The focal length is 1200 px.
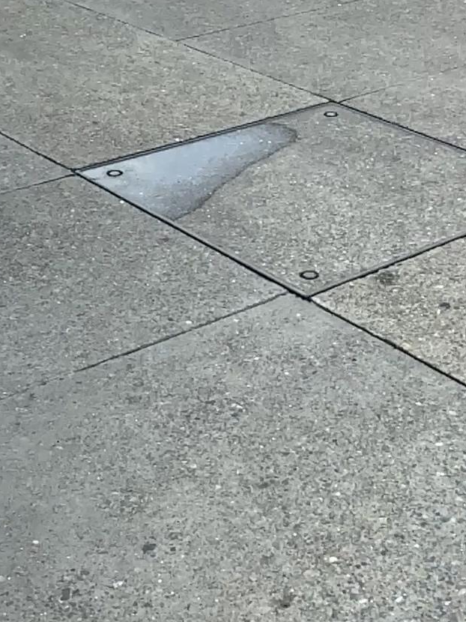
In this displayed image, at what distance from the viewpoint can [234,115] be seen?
4.55 meters

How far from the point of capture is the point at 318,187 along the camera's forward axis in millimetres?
3958

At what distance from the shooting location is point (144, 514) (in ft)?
8.00

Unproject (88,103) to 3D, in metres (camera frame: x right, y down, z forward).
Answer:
(-0.56, -0.80, 4.66)

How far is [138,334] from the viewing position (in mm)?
3094

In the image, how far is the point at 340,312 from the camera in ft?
10.5

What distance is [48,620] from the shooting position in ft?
7.09

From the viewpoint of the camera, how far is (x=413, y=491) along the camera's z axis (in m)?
2.49

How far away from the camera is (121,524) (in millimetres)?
2404

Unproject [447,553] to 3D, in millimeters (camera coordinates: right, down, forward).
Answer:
(417, 472, 2312)

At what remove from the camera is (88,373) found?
2.92m
